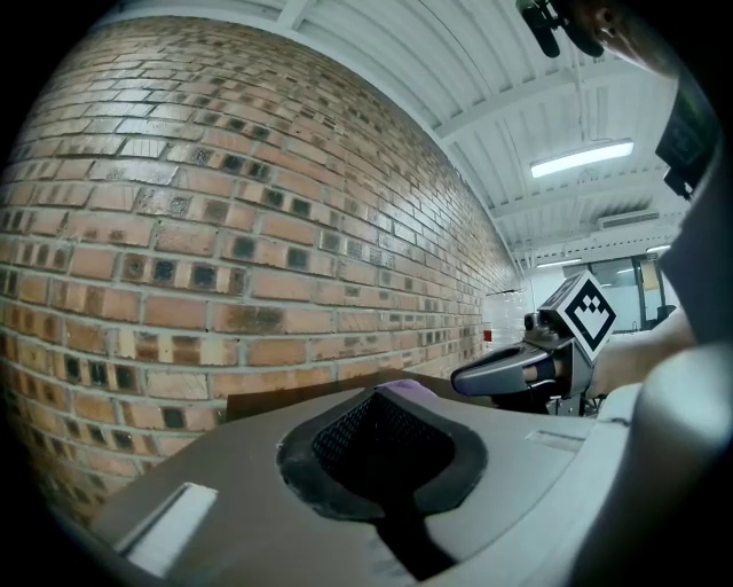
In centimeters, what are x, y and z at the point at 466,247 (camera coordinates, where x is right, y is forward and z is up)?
(62.0, 102.6, 31.1)

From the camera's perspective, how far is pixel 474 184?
1899mm

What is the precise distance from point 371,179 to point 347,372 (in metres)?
0.581

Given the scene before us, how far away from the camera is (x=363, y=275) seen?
0.447 metres

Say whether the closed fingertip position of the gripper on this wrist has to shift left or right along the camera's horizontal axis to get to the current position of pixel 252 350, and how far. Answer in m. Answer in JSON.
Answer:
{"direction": "left", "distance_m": 0.221}

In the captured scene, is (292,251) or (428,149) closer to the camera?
(292,251)

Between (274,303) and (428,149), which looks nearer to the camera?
(274,303)

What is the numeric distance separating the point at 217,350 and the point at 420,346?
569 millimetres

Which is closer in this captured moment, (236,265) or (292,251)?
(236,265)

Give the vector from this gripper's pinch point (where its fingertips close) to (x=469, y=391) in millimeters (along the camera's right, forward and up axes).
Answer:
(92, 41, -47)

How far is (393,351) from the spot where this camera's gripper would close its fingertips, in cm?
40.2

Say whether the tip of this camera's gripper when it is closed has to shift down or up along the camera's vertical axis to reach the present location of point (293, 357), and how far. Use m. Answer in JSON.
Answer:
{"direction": "down", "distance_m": 0.070}

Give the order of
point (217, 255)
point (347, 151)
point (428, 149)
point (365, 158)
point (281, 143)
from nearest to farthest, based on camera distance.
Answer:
point (217, 255) → point (281, 143) → point (347, 151) → point (365, 158) → point (428, 149)

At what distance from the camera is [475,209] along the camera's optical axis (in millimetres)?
1409

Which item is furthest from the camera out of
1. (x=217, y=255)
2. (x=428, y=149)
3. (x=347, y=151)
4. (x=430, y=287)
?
(x=428, y=149)

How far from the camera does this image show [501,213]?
88.09 inches

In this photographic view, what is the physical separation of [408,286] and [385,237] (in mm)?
174

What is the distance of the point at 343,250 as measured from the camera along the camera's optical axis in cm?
41.3

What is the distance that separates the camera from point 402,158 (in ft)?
2.160

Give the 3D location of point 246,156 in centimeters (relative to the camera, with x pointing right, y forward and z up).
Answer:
(-27.3, 26.7, 30.2)

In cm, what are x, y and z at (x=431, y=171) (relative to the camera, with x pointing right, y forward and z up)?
(34.2, 84.4, 71.2)

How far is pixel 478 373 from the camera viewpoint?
0.150 m

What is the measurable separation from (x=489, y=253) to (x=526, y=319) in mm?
1740

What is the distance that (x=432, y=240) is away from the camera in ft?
2.360

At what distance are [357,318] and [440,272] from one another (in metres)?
0.484

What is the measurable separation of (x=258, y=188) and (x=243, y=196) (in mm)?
37

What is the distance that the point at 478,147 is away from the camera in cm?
134.9
